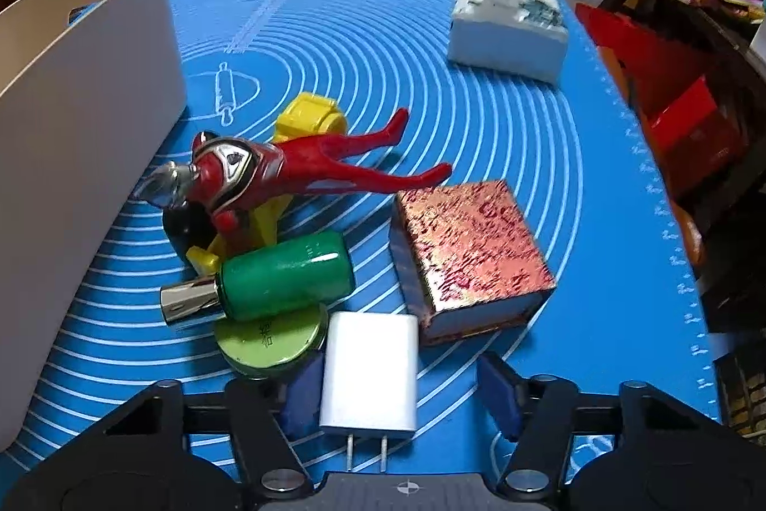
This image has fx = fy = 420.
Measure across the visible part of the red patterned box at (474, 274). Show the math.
Physical size ≈ 6.4 cm
Endpoints: (453, 185), (488, 331)
Size in the image = √((488 - 453)² + (331 - 185)²) = 150 px
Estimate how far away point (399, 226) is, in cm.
17.6
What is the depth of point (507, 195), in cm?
17.7
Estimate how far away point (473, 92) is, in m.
0.28
